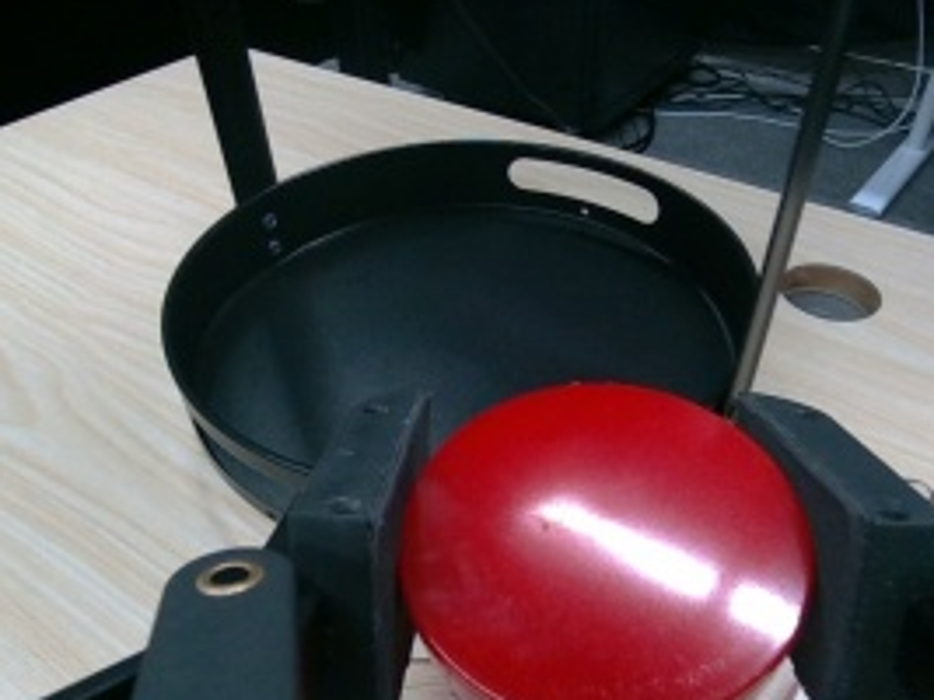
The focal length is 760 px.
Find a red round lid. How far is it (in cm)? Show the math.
Pixel: (610, 547)
Edges: (404, 560), (809, 560)
Apparent size = 809 - 404 = 405 px
Actual size ≈ 4.2 cm
Distance from the camera = focal length · actual size / apparent size = 760 · 4.2 / 405 = 7.9 cm
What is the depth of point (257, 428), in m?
0.313
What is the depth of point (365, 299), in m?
0.380
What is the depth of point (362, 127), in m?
0.529
